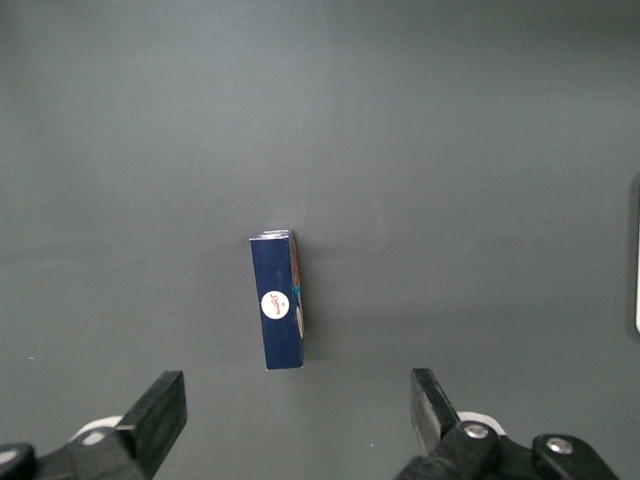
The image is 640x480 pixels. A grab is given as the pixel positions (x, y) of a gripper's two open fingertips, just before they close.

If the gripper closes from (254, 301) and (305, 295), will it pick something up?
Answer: Yes

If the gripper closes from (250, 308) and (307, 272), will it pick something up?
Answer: Yes

